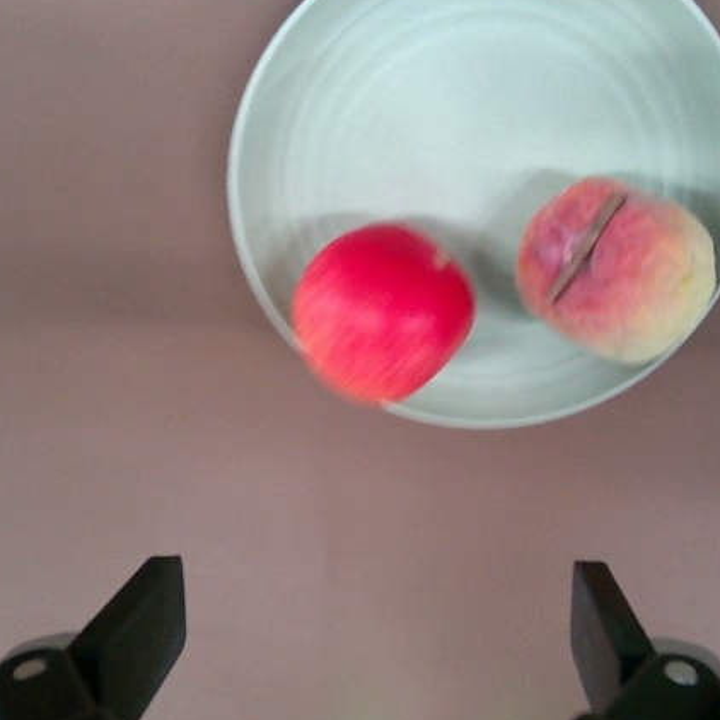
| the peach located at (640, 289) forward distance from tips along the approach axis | 0.089 m |
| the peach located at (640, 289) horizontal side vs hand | right |
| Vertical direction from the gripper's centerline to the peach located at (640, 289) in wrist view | up |
